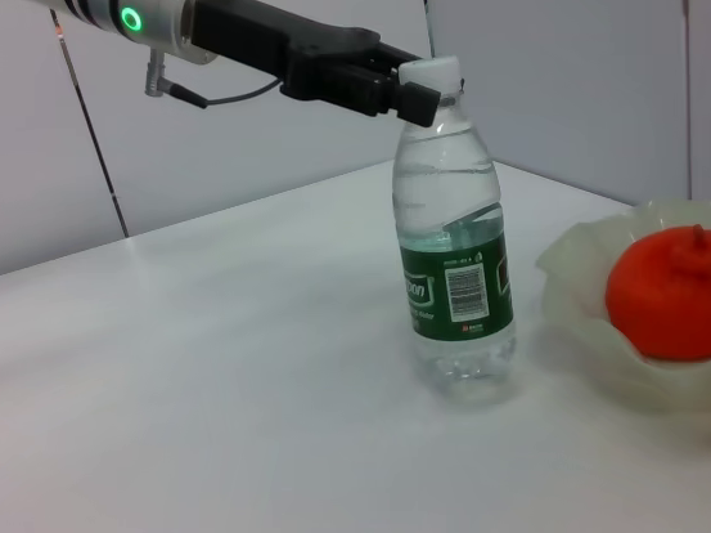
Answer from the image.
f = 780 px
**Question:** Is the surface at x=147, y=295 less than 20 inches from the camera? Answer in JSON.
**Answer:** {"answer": false}

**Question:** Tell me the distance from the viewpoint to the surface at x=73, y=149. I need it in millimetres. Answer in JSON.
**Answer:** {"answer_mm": 840}

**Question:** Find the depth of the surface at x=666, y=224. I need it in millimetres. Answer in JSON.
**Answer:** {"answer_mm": 527}

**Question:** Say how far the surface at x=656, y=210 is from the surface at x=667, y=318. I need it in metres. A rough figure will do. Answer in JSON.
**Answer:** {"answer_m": 0.12}

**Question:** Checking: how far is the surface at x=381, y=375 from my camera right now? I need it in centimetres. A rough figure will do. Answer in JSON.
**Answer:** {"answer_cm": 51}

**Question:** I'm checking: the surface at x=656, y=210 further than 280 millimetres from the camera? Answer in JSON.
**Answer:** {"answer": true}

